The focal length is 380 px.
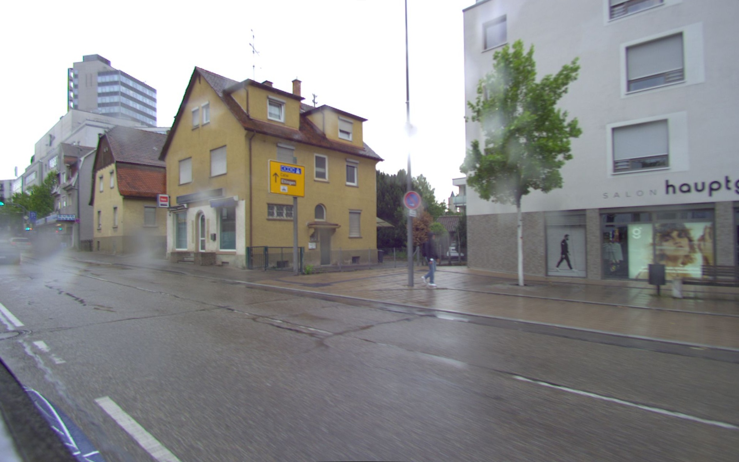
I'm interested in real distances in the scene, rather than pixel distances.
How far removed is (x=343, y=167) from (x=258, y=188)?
646 centimetres

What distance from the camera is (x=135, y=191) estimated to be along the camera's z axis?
30.9 meters

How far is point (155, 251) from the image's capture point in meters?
26.0

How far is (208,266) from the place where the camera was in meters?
20.0

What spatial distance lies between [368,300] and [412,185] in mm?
18996

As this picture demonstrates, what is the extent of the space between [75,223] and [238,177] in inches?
1130

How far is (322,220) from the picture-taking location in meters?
23.5

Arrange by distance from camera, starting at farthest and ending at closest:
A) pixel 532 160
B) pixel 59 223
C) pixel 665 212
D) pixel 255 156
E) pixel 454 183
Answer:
pixel 454 183 → pixel 59 223 → pixel 255 156 → pixel 665 212 → pixel 532 160

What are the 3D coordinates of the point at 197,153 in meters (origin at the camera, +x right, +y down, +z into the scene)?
(-9.44, -4.22, 21.81)

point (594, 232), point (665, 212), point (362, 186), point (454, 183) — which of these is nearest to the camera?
point (665, 212)

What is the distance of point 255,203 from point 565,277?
1456cm

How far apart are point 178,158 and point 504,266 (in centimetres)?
1968

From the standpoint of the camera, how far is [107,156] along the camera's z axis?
1292 inches

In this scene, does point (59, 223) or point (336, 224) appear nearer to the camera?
point (336, 224)

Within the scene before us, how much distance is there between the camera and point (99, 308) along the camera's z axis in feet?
28.5

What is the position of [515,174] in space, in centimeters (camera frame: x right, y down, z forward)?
(544, -193, 1379)

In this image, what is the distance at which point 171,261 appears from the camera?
78.3ft

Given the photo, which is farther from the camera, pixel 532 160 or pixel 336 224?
pixel 336 224

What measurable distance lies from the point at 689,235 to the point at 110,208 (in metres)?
38.0

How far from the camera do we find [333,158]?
914 inches

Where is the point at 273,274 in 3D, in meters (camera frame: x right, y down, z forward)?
(-4.04, 1.95, 17.25)

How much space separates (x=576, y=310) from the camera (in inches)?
627

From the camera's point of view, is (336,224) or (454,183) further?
(454,183)
